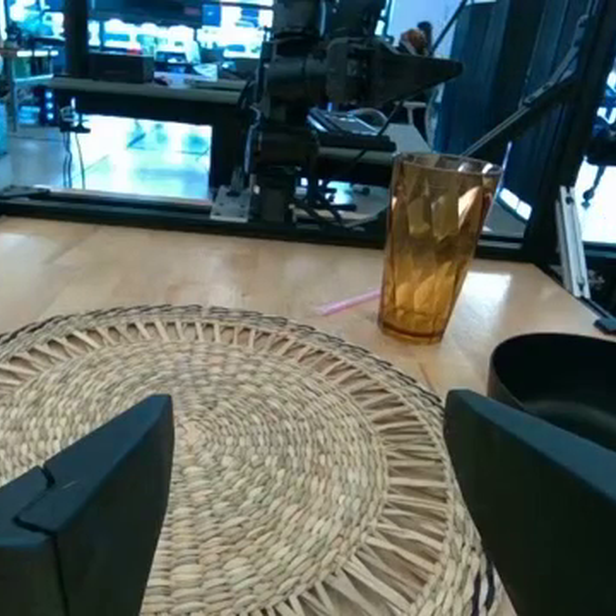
- How far are the tips of the gripper jaws from the placemat at (320, 527)? Measure in centimeters.
- 20.4 cm
